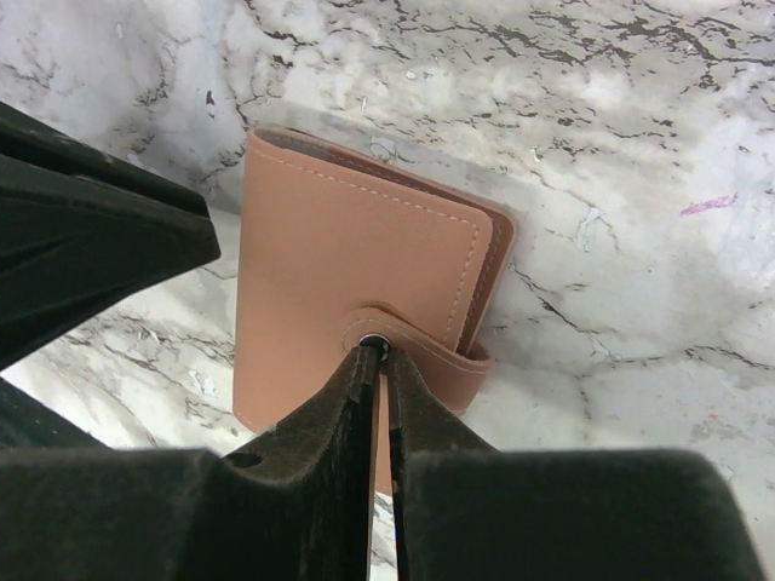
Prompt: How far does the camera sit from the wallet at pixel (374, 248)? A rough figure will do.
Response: Close to 14 centimeters.

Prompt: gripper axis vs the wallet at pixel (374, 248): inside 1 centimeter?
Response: no

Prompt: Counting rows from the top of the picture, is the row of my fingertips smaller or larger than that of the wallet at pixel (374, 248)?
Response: The row number is larger for the fingertips.

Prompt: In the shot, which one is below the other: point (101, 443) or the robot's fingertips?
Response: Point (101, 443) appears below the robot's fingertips in the shot.

